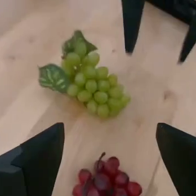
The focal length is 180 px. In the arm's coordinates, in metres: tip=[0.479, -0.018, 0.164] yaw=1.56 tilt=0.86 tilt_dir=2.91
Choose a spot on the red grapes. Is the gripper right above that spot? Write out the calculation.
Red grapes: at (105, 180)
Going straight down, the gripper lands at: (72, 167)
Gap right in the picture ≈ 0.035 m
Gap up in the picture ≈ -0.019 m
Picture right, in the arm's axes = (cos(yaw), sin(yaw)) = (cos(1.56), sin(1.56)) = (0.011, 1.000)
Picture up, in the arm's axes = (-sin(yaw), cos(yaw)) = (-1.000, 0.011)
Move = gap right * picture right + gap up * picture up = 0.035 * (0.011, 1.000) + (-0.019) * (-1.000, 0.011) = (0.019, 0.035) m
Target = tip + move = (0.479, -0.018) + (0.019, 0.035) = (0.498, 0.017) m
Distance to move = sqrt(0.019^2 + 0.035^2) = 0.040 m
Lined up (within 0.02 m)? 0.040 >= 0.02, so no
